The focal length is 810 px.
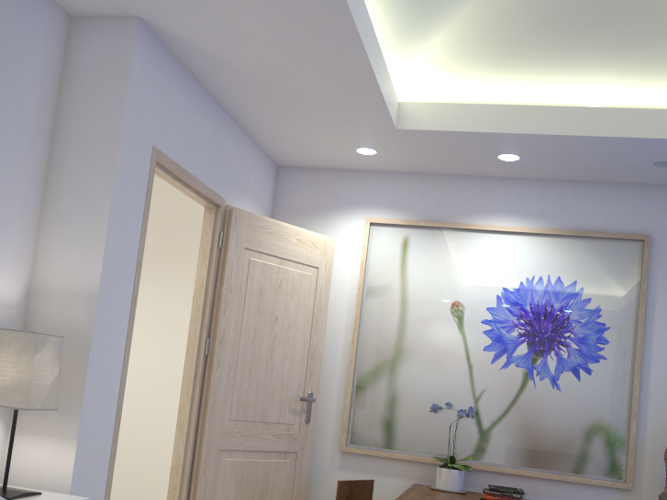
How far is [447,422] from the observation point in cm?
481

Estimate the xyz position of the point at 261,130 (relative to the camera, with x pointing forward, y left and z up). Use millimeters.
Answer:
(4641, 411, 671)

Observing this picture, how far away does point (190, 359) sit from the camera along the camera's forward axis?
4.24 metres

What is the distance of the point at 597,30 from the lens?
399 cm

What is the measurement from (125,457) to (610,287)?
3.21 meters

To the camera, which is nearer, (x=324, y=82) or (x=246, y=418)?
(x=324, y=82)

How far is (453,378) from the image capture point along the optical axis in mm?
4855

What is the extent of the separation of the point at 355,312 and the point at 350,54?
1.97 meters

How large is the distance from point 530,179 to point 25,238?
3051 mm

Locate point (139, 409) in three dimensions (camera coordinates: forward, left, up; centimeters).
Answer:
(523, 127, -104)

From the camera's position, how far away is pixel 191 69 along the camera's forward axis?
384 centimetres

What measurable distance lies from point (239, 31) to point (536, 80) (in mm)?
1677

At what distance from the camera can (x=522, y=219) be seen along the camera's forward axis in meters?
4.97

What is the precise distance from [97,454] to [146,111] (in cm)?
144

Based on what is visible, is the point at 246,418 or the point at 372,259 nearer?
the point at 246,418

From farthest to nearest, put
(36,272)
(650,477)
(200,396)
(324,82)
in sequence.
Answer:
(650,477) → (200,396) → (324,82) → (36,272)

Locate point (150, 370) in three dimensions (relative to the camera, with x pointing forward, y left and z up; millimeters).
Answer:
(5264, 1204, -788)

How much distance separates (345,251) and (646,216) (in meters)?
1.80

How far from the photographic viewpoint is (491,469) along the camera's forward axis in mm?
4691

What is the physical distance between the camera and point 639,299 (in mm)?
4732

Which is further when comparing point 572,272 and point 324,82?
point 572,272

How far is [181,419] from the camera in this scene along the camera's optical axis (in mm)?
4188

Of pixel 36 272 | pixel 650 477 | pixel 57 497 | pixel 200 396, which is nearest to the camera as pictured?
pixel 57 497
